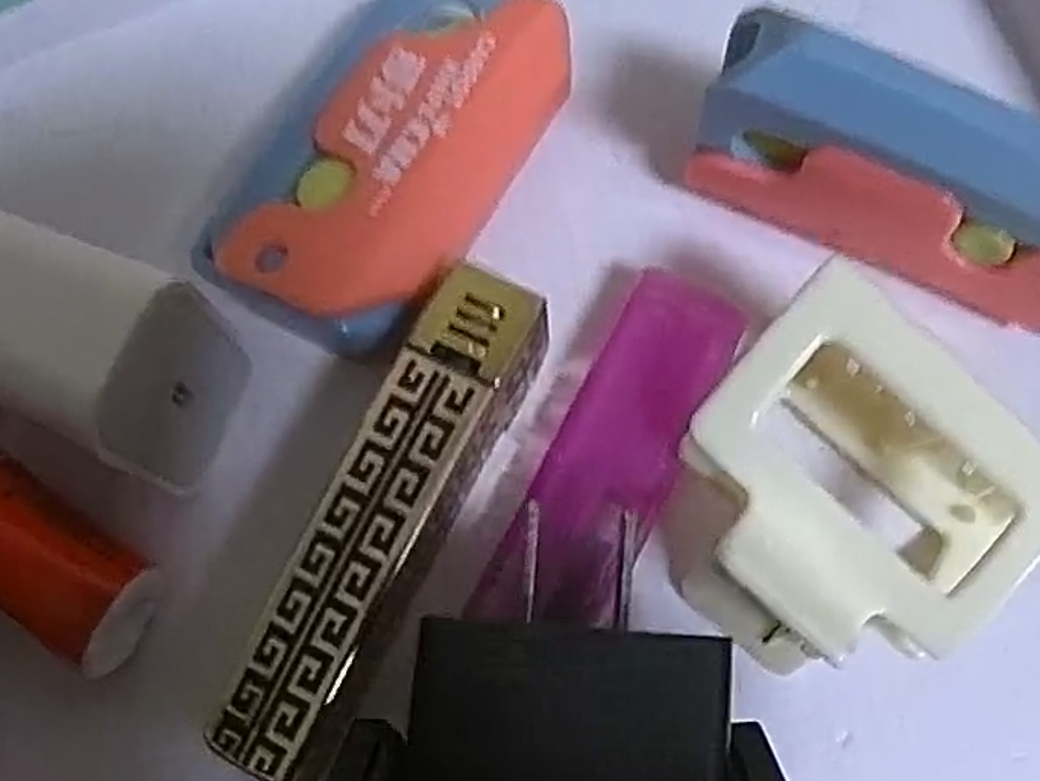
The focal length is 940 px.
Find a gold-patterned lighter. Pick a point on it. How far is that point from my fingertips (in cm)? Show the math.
Where the fingertips would meet: pixel (552, 758), depth ≈ 12.9 cm
Gold-patterned lighter: pixel (377, 524), depth ≈ 12.9 cm
Forward = object depth − fingertip depth = 12.9 − 12.9 = 0.0 cm
Right of the fingertips ≈ -2.4 cm
Down from the fingertips ≈ -3.3 cm
Straight-line distance = √(forward² + right² + down²) = √(0.0² + (-2.4)² + (-3.3)²) = 4.1 cm
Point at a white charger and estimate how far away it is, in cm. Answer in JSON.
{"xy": [73, 357], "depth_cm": 11.2}
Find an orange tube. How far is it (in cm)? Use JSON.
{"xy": [12, 540], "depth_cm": 12.5}
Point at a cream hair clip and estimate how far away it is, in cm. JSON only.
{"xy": [878, 479], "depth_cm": 14.3}
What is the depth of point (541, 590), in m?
0.14
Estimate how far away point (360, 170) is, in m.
0.14
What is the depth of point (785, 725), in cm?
14.3
